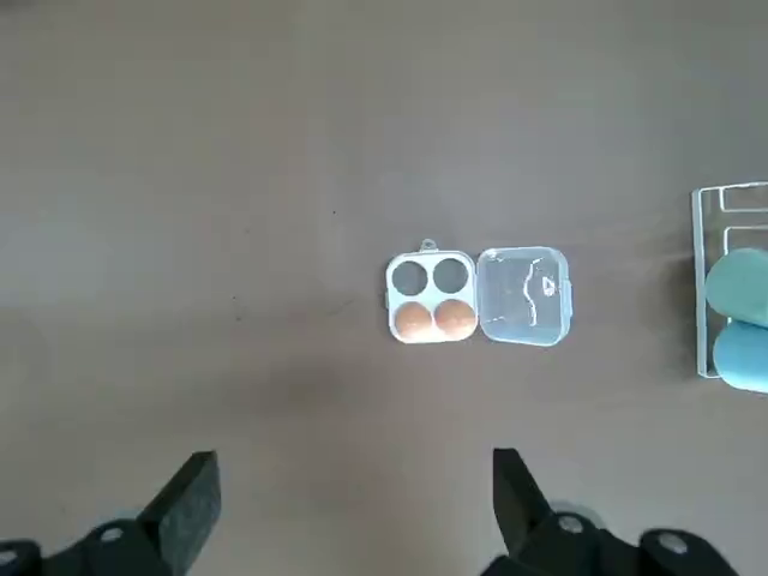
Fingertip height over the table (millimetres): 414
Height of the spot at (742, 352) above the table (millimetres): 118
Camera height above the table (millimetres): 564
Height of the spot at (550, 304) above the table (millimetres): 88
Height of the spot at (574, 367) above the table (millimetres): 0
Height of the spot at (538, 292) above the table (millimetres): 70
